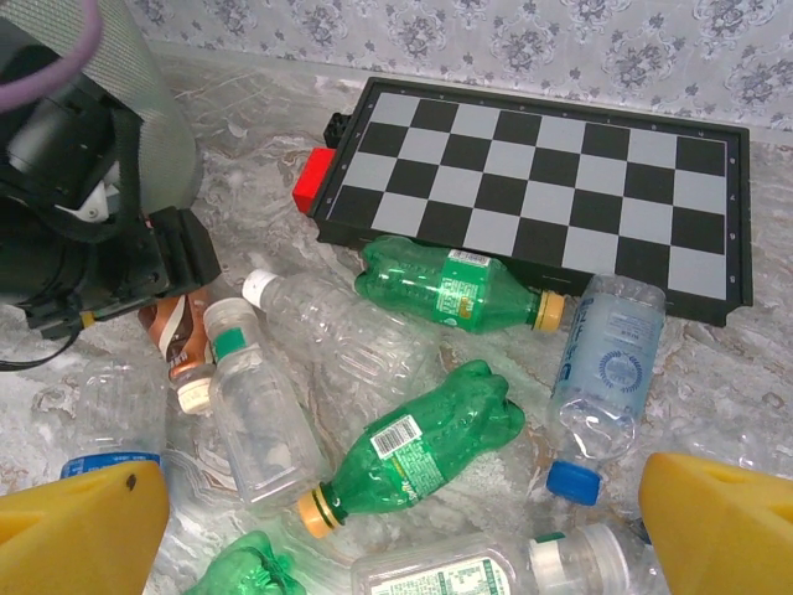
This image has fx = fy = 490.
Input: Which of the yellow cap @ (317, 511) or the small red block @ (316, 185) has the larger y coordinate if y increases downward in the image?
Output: The yellow cap
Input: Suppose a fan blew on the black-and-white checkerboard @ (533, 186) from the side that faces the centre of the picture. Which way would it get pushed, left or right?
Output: Right
